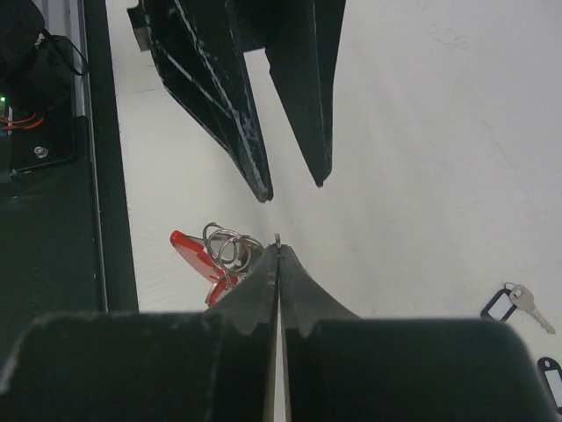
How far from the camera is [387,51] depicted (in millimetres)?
465

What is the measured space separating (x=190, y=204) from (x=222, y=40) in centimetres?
27.9

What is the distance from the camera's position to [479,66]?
0.459 meters

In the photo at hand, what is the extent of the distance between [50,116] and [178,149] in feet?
0.526

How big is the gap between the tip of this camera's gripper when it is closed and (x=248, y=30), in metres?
0.108

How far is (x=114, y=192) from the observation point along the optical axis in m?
0.385

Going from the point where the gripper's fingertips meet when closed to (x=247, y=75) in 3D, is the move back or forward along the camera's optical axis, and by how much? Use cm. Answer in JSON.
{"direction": "back", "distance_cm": 2.4}

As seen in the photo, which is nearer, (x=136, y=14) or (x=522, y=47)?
(x=136, y=14)

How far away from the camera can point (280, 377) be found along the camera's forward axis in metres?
0.097

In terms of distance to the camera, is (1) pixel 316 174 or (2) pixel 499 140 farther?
(2) pixel 499 140

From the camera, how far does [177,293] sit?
1.125ft

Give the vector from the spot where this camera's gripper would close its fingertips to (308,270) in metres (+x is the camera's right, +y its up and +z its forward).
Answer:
(0.029, -0.039, 0.204)

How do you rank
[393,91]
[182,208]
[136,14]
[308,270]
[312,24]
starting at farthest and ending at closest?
[393,91]
[182,208]
[308,270]
[136,14]
[312,24]

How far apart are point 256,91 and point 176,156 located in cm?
13.2

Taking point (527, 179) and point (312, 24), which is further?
point (527, 179)

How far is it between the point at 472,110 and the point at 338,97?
0.171 m

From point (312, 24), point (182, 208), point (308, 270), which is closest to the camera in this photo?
point (312, 24)

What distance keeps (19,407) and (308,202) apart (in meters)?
0.357

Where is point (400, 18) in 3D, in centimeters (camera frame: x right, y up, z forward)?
(17.1, 28.3, 48.9)

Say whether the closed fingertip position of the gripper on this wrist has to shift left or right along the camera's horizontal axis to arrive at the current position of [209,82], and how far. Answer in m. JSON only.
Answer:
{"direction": "left", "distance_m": 0.029}

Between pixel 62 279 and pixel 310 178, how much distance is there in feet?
0.917

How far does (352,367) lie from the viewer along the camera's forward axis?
0.100ft

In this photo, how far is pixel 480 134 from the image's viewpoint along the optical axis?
1.372 feet

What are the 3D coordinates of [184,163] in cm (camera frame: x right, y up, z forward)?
(-11.3, 6.1, 39.7)

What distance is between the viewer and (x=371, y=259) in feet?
1.176

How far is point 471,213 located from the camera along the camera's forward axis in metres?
0.380

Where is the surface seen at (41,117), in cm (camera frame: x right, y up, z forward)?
(-28.6, 11.7, 40.3)
